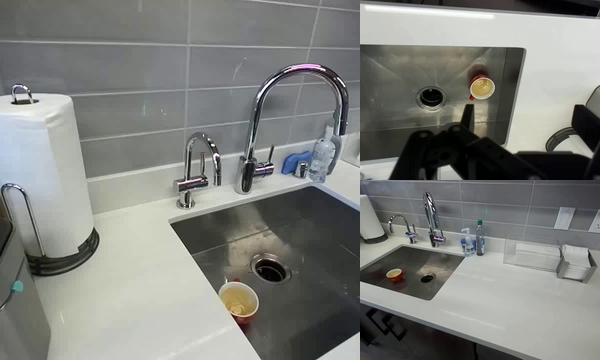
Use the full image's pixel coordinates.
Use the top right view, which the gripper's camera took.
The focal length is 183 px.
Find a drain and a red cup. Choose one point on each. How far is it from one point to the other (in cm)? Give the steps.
Drain: pixel (430, 98), depth ≈ 72.8 cm
Red cup: pixel (482, 88), depth ≈ 71.6 cm
Gap across the image ≈ 21.0 cm
Depth gap = 72.8 - 71.6 = 1.2 cm
Distance = √(gap across the image² + depth gap²) = √(21.0² + 1.2²) = 21.0 cm
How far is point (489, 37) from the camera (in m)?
0.47
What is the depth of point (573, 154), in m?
0.10
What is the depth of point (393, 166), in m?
0.64
